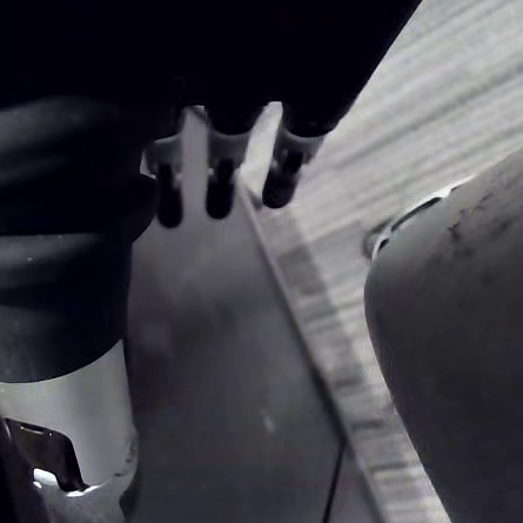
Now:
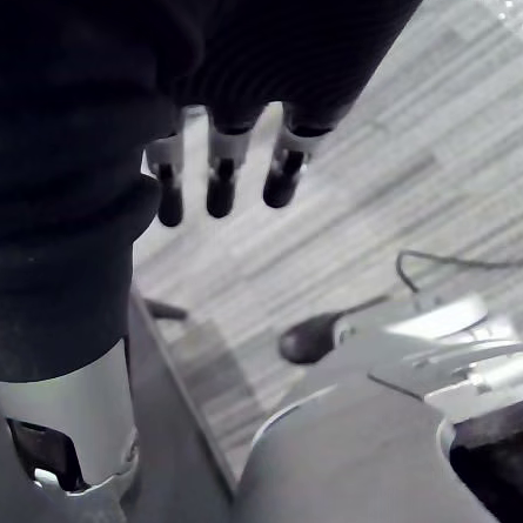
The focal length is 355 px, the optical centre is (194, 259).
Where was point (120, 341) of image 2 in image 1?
on the gripper
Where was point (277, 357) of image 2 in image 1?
[358, 254]
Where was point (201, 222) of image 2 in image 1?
hidden
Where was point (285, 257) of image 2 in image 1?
[387, 144]
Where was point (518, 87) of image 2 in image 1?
out of view
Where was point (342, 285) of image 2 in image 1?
[454, 177]
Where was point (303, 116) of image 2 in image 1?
on the gripper
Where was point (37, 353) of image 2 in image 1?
on the gripper
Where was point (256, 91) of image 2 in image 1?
on the gripper
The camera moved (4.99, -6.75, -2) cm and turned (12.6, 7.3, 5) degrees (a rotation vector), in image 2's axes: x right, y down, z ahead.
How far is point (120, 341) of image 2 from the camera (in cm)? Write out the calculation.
In image 1: it moves with the camera, so can't triangulate
Depth by eye ≈ 7.6 cm
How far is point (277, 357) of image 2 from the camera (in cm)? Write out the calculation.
In image 1: (358, 254)
Lens distortion: small
Without the rotation = (358, 254) rotated by (-12.6, -7.3, -5) degrees = (310, 319)
Parallax in y = 319 − 357 = -38 px
Pixels from centre = 319 − 259 = 60 px
Depth = (focal length × move down − pixels from centre × move ahead) ÷ parallax = (355 × (-6.75) − 60 × (-2)) ÷ (-38) = (-2396.25 − (-120)) ÷ (-38) = -2276.25 ÷ (-38) = 59.9 cm
